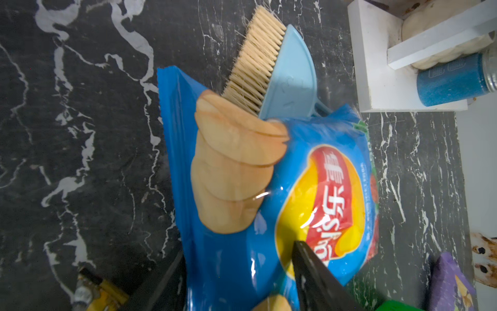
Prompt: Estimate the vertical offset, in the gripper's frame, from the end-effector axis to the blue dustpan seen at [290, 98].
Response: 5.1cm up.

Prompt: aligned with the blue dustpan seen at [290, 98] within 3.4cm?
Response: No.

